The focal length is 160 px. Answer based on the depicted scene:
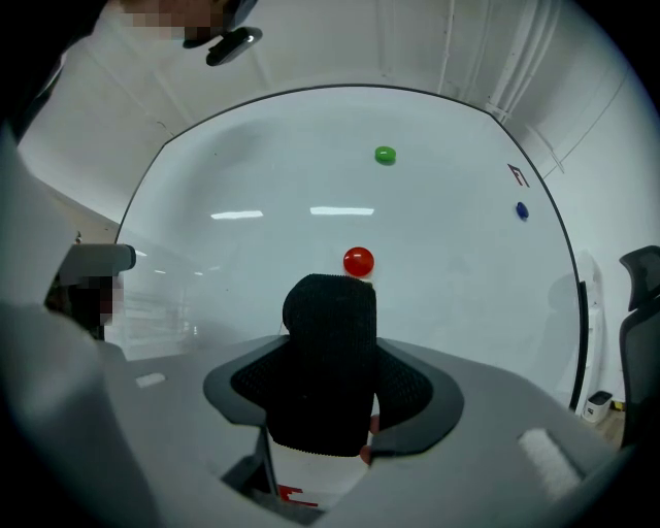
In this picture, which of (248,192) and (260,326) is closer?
(260,326)

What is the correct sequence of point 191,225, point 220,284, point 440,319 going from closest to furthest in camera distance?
point 440,319, point 220,284, point 191,225

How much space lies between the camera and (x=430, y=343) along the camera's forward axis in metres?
0.13

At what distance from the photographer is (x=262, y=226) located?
0.18 metres

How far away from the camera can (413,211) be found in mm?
169

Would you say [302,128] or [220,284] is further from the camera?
[302,128]

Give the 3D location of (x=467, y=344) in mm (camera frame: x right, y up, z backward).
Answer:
(145, -90, -123)

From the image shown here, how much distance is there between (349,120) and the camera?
0.754ft

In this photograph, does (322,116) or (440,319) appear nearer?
(440,319)

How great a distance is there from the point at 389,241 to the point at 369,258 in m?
0.04

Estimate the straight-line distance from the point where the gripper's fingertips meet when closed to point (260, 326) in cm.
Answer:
7.9

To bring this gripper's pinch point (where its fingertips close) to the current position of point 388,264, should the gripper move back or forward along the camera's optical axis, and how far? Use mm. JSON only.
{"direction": "forward", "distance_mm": 47}

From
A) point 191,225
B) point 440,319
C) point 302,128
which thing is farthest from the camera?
point 302,128

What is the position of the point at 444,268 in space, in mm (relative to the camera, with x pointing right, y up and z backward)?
(123, -8, -147)

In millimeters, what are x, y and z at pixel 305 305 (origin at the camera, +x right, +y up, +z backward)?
(-18, -30, -103)

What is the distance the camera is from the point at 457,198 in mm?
171

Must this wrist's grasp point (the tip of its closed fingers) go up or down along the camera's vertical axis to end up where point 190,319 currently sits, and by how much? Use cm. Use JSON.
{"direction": "down", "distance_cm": 2.2}

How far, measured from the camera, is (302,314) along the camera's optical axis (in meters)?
0.10

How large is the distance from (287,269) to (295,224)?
0.176ft

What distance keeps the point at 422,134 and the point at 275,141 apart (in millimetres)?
262

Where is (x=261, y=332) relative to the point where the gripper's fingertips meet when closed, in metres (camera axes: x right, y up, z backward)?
(-0.065, -0.020, -0.037)

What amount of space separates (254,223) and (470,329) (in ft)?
0.92

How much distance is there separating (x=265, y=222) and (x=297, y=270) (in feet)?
0.25

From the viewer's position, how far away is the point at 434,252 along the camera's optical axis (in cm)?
15.3

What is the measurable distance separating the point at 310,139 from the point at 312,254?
0.20m

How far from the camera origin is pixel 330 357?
8.9 cm

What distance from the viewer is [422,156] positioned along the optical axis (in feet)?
0.64
